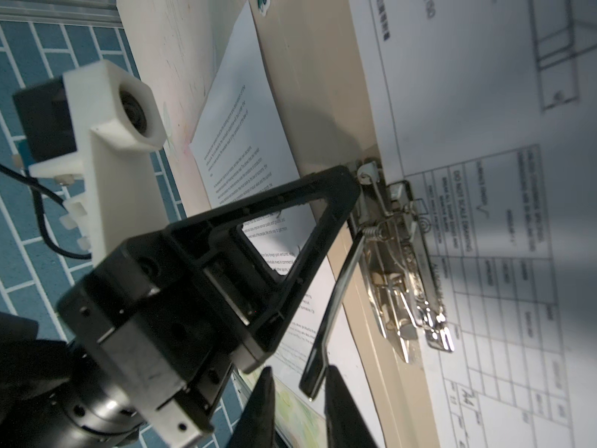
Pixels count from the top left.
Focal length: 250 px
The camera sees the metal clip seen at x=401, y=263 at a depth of 11 centimetres.
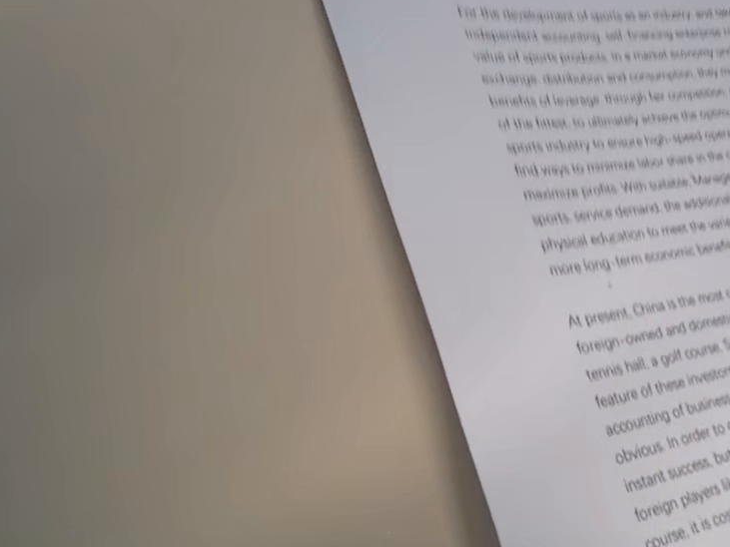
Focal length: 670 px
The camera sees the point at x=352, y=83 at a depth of 18 centimetres.
